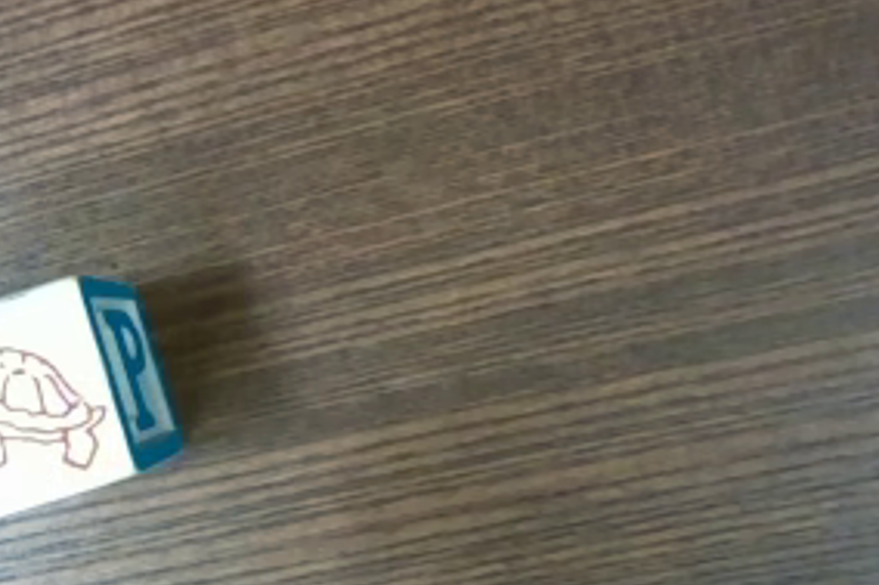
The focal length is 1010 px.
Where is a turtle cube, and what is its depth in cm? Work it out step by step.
Pixel: (26, 400)
Endpoints: (5, 298), (66, 497)
Span in the image = √((66 − 5)² + (497 − 298)²) = 208 px
Real span ≈ 2.9 cm
Depth = focal length × real span / span in the image = 1010 × 2.9 / 208 = 14.1 cm
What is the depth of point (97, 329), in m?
0.143
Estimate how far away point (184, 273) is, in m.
0.171
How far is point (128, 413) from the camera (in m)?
0.144
